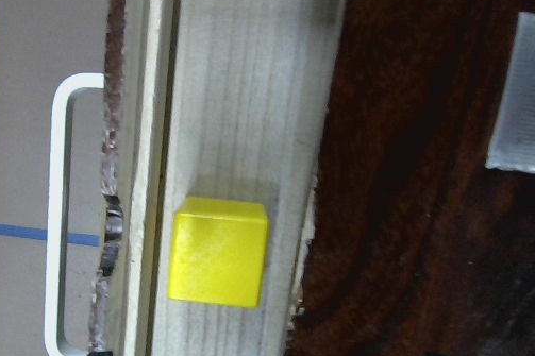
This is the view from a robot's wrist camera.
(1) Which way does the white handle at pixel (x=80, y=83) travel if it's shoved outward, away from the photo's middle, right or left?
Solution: left
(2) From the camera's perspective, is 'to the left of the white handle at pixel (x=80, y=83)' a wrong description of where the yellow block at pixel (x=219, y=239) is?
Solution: yes
